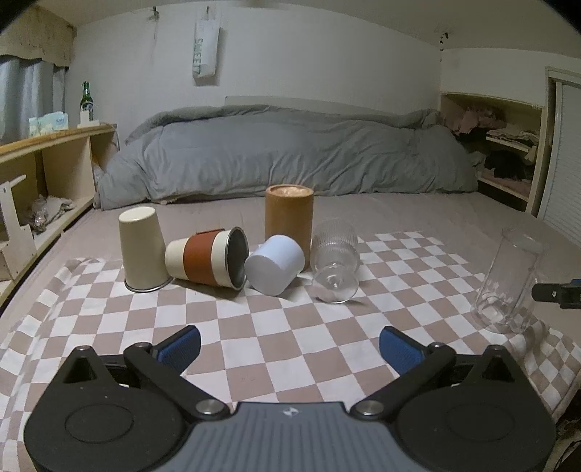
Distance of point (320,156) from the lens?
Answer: Approximately 1.056 meters.
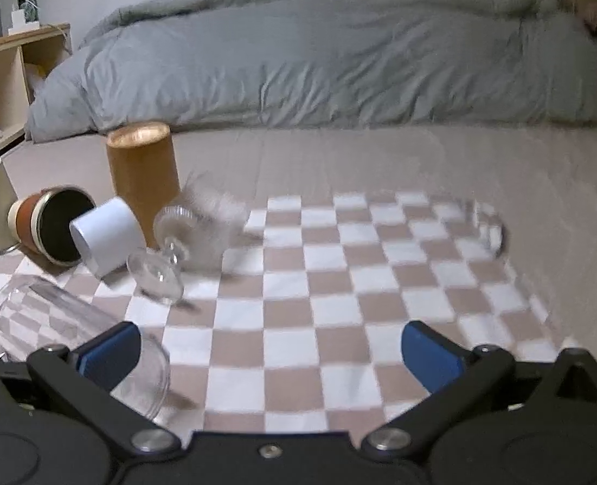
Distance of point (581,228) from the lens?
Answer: Approximately 0.558 meters.
